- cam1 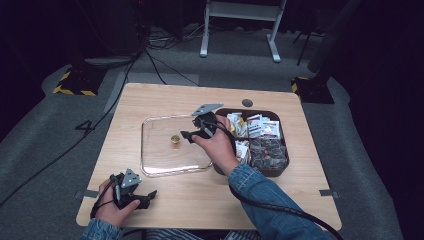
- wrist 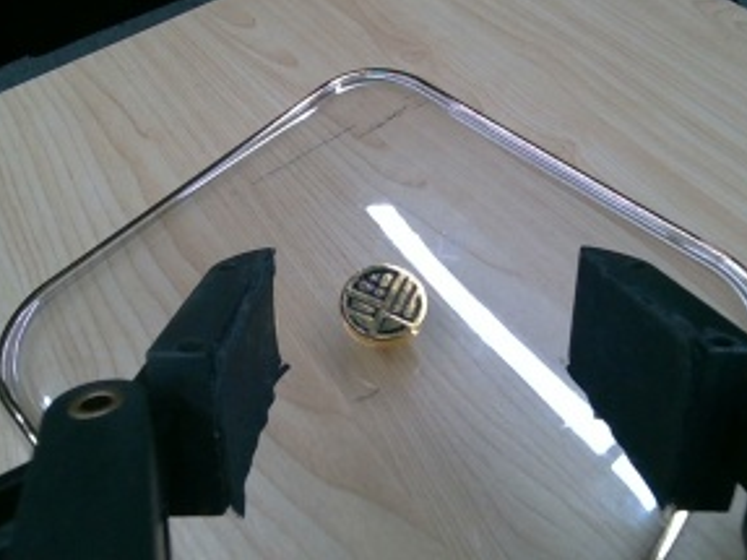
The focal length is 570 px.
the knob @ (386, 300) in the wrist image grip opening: 32 mm
